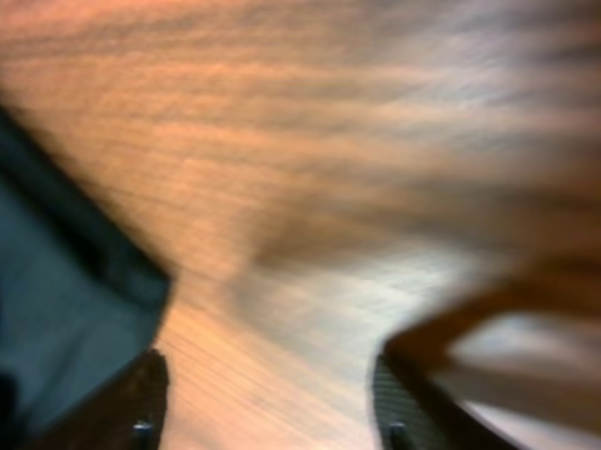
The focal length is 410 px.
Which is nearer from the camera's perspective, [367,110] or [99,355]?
[367,110]

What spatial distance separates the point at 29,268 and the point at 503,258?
166 mm

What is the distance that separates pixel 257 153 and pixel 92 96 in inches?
2.22

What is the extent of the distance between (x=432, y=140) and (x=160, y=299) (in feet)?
0.329

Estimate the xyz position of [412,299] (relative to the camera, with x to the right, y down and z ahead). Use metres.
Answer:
(0.023, 0.016, 0.088)

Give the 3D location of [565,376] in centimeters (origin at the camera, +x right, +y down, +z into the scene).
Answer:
(4.9, 2.8, 7.9)

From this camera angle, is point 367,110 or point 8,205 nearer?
point 367,110

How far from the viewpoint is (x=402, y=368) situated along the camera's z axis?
0.269 feet

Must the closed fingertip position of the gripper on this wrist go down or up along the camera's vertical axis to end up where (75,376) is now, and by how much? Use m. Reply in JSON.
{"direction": "down", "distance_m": 0.031}

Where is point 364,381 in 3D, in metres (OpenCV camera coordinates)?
(0.016, 0.040, 0.105)

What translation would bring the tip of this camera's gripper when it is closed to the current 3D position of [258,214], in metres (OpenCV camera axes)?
(-0.003, -0.037, 0.004)

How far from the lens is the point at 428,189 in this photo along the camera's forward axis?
3.00 inches

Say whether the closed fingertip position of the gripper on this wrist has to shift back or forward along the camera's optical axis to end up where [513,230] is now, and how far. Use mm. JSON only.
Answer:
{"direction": "back", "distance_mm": 22}

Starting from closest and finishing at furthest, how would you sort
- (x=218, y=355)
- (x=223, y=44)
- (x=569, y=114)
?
(x=569, y=114)
(x=223, y=44)
(x=218, y=355)

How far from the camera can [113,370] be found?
0.159 metres

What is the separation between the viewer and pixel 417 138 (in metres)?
0.073

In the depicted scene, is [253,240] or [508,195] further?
[253,240]

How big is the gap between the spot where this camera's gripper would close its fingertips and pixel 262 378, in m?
0.034

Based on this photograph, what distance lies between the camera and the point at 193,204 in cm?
10.8

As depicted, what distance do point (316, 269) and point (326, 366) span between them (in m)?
0.030

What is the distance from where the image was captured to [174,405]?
166mm

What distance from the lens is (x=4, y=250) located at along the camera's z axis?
157 millimetres

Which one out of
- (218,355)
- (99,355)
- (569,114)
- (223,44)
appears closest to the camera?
(569,114)

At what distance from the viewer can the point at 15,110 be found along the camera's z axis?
13.2 cm

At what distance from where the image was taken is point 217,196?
4.03 inches

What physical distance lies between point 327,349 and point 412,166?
0.179ft

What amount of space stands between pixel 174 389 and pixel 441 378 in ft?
0.361
